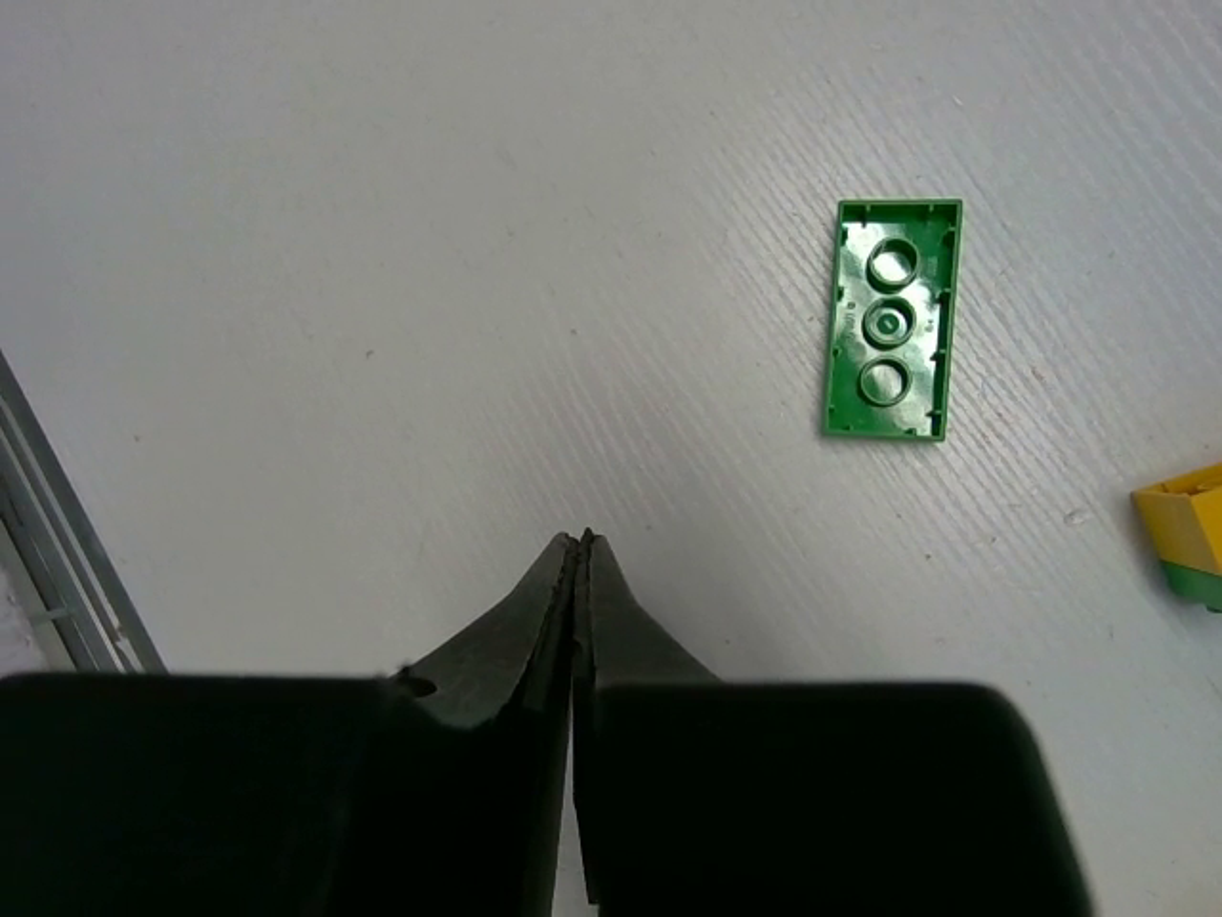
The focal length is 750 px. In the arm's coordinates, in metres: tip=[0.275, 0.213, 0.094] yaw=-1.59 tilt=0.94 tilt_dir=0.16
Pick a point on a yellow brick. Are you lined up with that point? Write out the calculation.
Yellow brick: at (1184, 516)
Going straight down, the gripper lands at: (654, 532)
Error right in the image ~ 0.131 m
Error up in the image ~ 0.008 m
Image right, in the arm's axes = (cos(yaw), sin(yaw)) = (cos(-1.59), sin(-1.59)) = (-0.019, -1.000)
Image up, in the arm's axes = (-sin(yaw), cos(yaw)) = (1.000, -0.019)
Move = error right * image right + error up * image up = 0.131 * (-0.019, -1.000) + 0.008 * (1.000, -0.019) = (0.006, -0.131) m
New position = tip + move = (0.275, 0.213) + (0.006, -0.131) = (0.281, 0.082) m
Length of the move = sqrt(0.006**2 + (-0.131)**2) = 0.131 m
Lined up (within 0.02 m)? 0.131 >= 0.02, so no
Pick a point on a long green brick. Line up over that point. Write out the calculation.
Long green brick: at (892, 321)
Going straight down, the gripper lands at: (654, 532)
Error right in the image ~ 0.068 m
Error up in the image ~ 0.059 m
Image right, in the arm's axes = (cos(yaw), sin(yaw)) = (cos(-1.59), sin(-1.59)) = (-0.019, -1.000)
Image up, in the arm's axes = (-sin(yaw), cos(yaw)) = (1.000, -0.019)
Move = error right * image right + error up * image up = 0.068 * (-0.019, -1.000) + 0.059 * (1.000, -0.019) = (0.058, -0.069) m
New position = tip + move = (0.275, 0.213) + (0.058, -0.069) = (0.333, 0.144) m
Length of the move = sqrt(0.058**2 + (-0.069)**2) = 0.090 m
Lined up to begin with (within 0.02 m)? 0.090 >= 0.02, so no
